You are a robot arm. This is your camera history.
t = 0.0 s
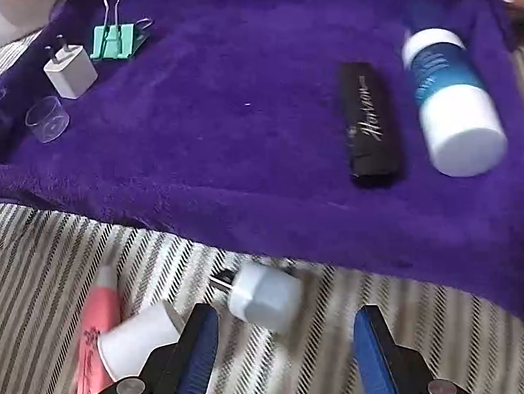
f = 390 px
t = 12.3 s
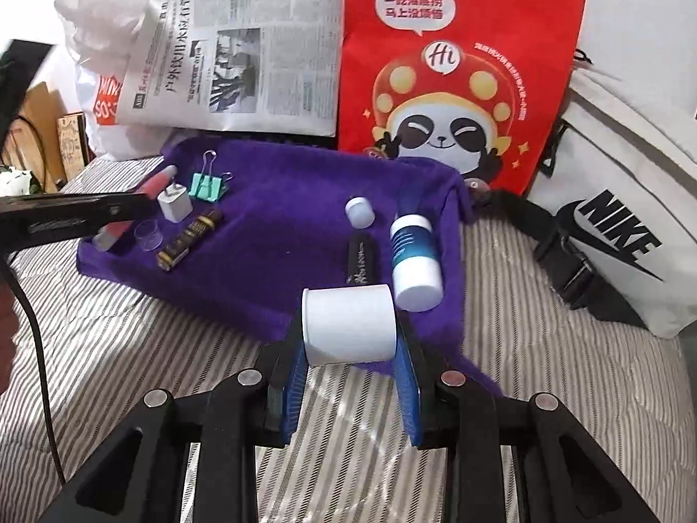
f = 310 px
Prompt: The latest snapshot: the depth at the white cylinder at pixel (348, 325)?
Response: ~10.1 cm

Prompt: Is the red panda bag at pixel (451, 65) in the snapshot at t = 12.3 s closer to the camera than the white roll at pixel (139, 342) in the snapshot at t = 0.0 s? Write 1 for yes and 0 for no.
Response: 0

